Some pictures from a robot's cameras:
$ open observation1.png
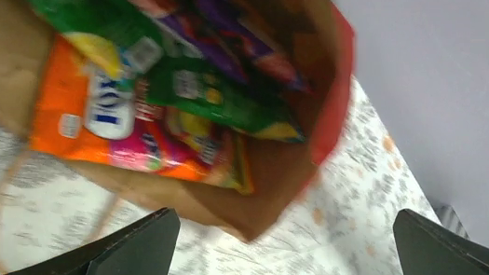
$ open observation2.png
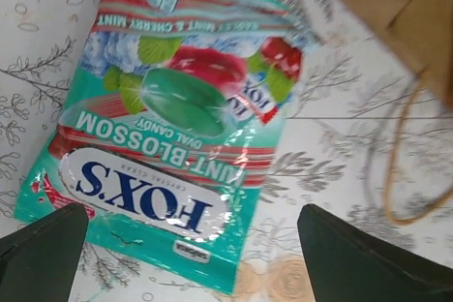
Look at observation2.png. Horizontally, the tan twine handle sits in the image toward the right.
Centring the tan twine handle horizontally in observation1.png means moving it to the right.
